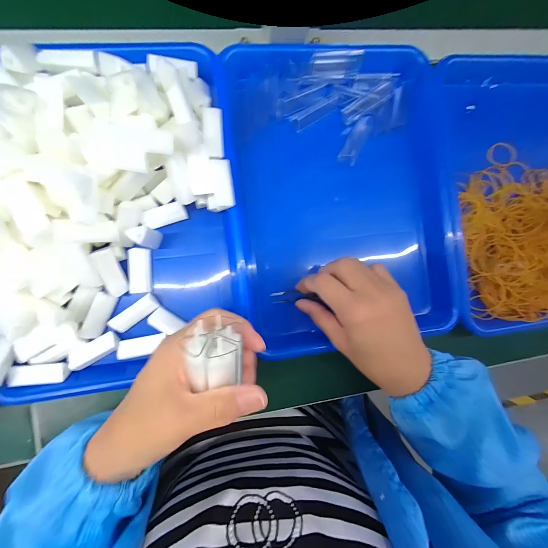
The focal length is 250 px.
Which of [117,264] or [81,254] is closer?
[81,254]

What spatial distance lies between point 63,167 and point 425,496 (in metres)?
0.401

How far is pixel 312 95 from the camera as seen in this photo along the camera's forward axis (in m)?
0.288

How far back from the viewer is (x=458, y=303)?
0.292 metres

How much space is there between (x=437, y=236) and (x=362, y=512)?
280mm

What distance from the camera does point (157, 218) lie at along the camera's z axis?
0.263m

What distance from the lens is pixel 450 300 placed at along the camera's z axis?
0.293 meters

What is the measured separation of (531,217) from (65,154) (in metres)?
0.484

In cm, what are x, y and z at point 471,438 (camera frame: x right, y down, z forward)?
(15.9, 13.3, 20.5)

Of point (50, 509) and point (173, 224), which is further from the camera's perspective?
point (173, 224)

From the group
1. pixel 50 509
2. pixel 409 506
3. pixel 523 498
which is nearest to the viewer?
pixel 50 509

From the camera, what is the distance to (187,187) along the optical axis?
9.67 inches

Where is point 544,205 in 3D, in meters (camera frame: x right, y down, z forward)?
(0.330, -0.083, 0.310)

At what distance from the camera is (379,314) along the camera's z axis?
0.223 m

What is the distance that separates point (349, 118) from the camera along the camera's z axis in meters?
0.298

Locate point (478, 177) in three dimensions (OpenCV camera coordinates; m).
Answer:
(0.260, -0.122, 0.322)

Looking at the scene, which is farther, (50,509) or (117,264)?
(117,264)

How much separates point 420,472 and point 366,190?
0.975 feet

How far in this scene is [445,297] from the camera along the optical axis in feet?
0.969

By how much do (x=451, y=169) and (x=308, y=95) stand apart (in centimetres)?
19.0

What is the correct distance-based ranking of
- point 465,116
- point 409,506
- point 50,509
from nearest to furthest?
1. point 50,509
2. point 409,506
3. point 465,116

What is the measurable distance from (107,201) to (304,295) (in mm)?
209

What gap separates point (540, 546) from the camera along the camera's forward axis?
0.653 ft
